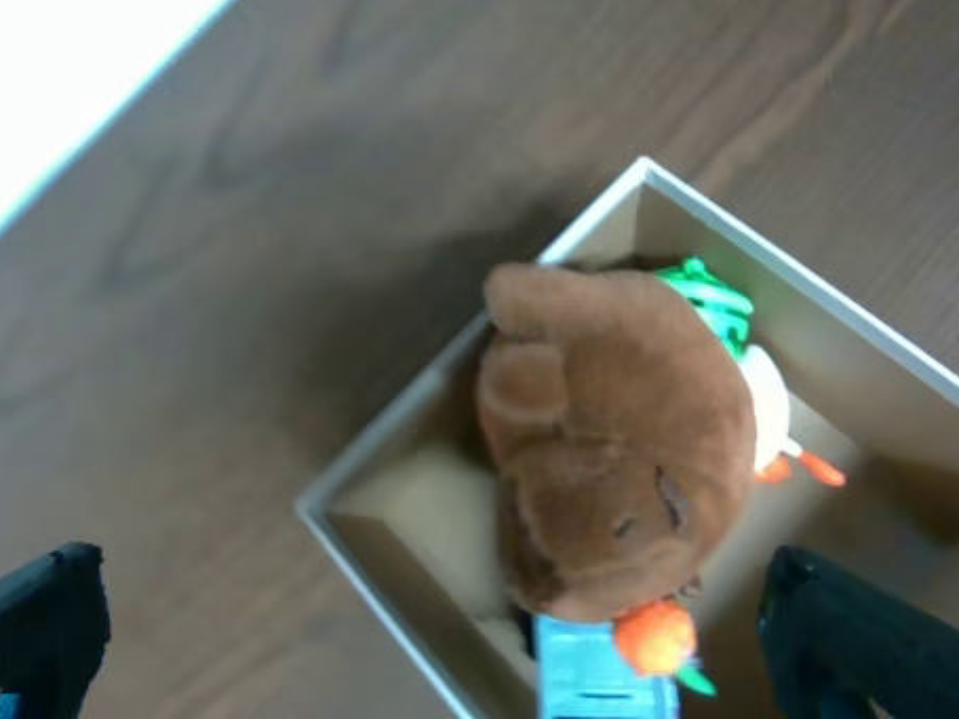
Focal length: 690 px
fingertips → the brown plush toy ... 121 millimetres
